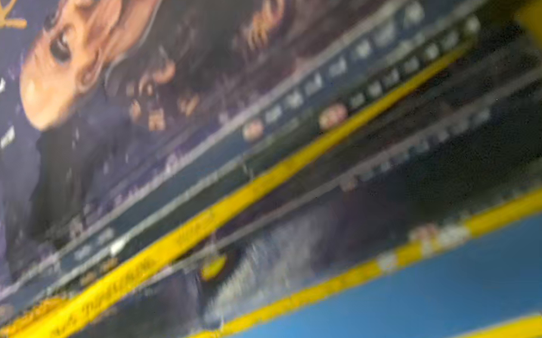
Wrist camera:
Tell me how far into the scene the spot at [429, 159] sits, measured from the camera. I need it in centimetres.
12.5 cm

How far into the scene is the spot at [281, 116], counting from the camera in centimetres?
9.5 cm

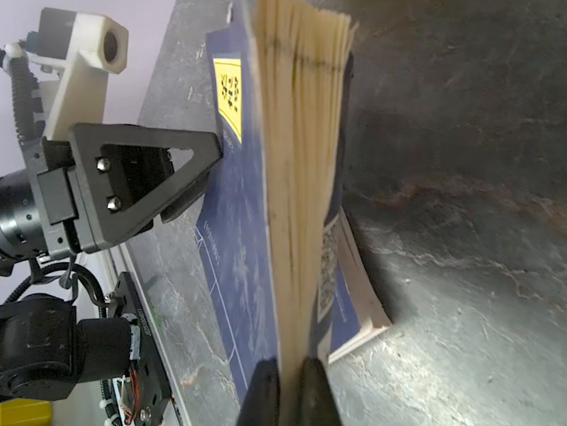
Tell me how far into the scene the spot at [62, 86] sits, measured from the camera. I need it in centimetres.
23.0 cm

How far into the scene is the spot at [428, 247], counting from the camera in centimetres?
20.9 cm

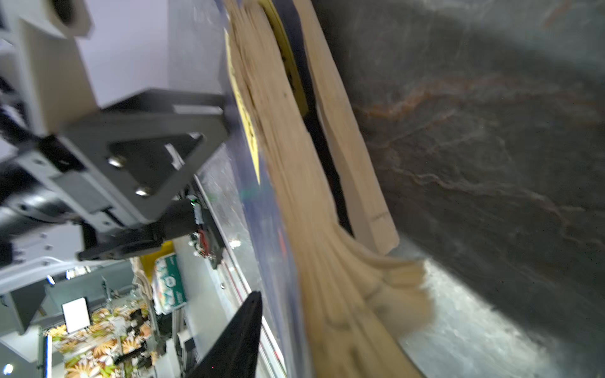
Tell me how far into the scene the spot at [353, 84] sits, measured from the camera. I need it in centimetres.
12.5 cm

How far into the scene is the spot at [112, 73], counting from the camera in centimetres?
45.4 cm

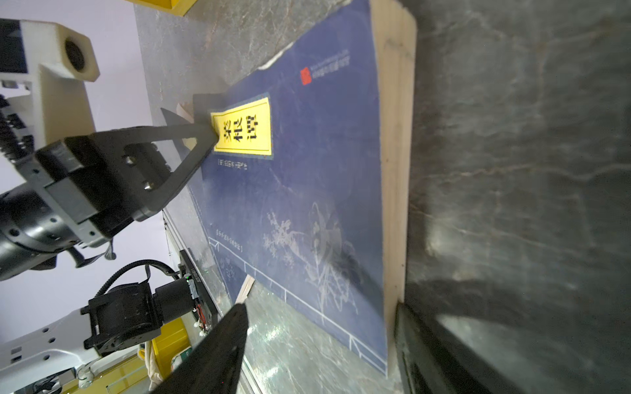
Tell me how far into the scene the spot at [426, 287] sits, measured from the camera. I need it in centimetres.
8.9 cm

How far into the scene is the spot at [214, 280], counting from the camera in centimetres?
34.2 cm

